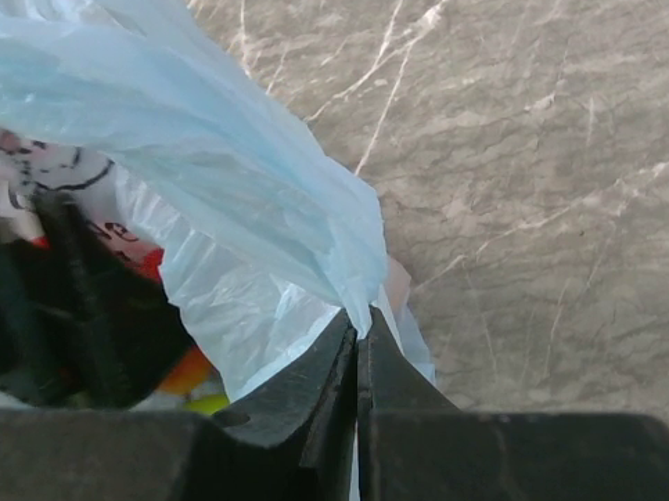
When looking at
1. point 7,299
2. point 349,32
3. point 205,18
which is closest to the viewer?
point 7,299

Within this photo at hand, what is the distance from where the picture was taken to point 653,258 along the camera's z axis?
245 millimetres

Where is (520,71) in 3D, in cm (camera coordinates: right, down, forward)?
(10.8, -10.5, 30.9)

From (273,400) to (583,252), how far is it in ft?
0.723

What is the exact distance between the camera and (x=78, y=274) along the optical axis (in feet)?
0.740

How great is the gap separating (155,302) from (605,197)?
22.7cm

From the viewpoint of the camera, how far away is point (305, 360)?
0.342 feet

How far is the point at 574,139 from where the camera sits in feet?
0.923

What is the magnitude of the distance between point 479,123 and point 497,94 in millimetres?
21

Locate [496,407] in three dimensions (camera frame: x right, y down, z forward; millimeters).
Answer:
(78, 75, 254)

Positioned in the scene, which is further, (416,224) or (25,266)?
(416,224)

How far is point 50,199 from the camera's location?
0.213m

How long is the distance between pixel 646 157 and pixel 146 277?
0.250m

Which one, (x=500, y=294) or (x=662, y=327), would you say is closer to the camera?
(x=662, y=327)

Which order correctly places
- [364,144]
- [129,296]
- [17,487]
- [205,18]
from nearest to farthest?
1. [17,487]
2. [129,296]
3. [364,144]
4. [205,18]

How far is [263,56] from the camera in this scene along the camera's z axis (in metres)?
0.407

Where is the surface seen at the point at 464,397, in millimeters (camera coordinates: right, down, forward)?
(64, 73, 262)

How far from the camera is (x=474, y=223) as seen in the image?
29.1cm

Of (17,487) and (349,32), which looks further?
(349,32)

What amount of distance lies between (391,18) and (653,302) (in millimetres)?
246

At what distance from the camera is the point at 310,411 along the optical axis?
80 mm

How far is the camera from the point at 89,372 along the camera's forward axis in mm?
235

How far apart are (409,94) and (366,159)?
0.050 m
